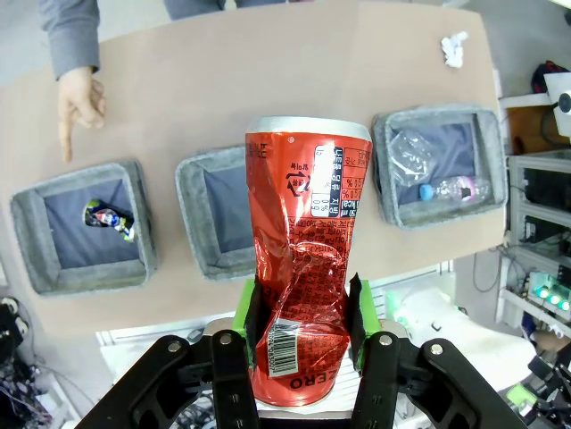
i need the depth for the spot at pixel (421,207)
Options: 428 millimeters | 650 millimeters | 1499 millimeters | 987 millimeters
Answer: 650 millimeters
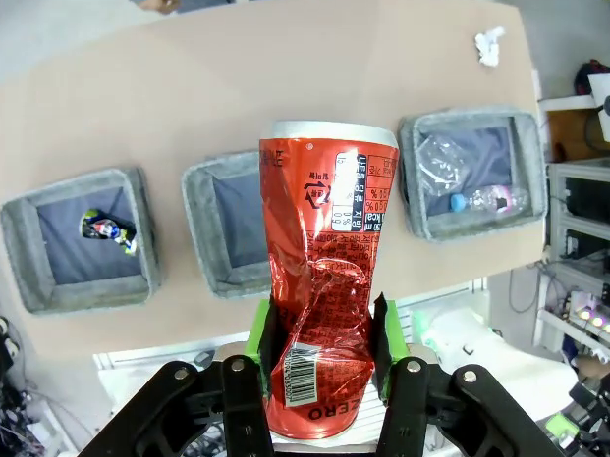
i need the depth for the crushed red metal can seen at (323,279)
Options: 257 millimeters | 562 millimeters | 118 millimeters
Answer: 118 millimeters
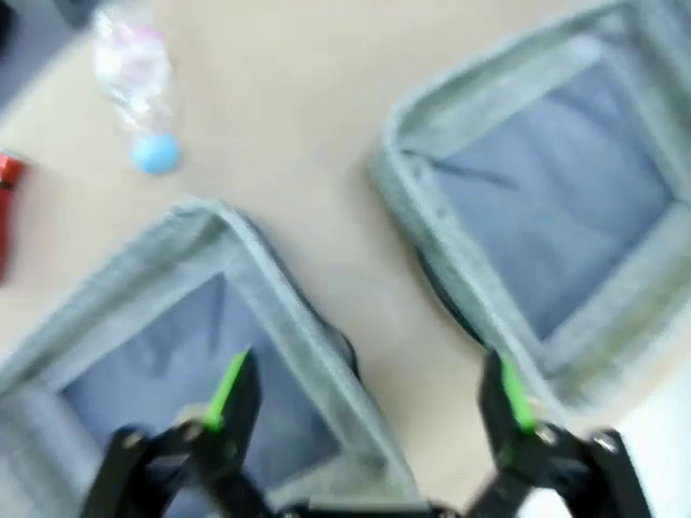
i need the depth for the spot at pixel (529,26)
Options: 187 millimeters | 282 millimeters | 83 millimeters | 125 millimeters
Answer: 282 millimeters
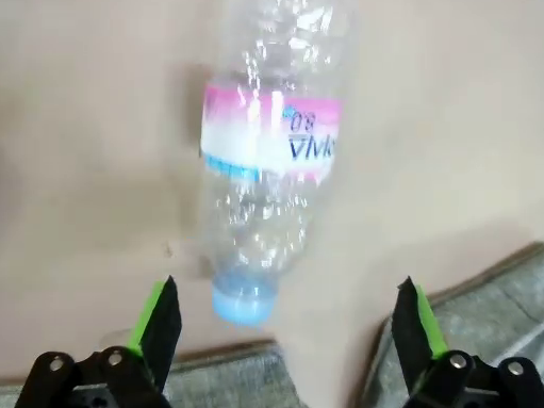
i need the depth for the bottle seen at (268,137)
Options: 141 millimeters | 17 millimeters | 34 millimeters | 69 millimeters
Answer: 141 millimeters
